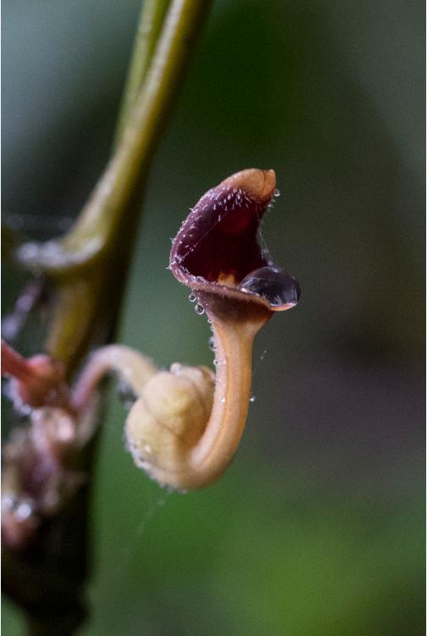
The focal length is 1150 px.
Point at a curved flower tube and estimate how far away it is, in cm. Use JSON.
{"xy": [233, 323], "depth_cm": 7.2}
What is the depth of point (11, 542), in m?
0.090
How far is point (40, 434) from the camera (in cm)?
9.1
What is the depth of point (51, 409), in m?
0.089
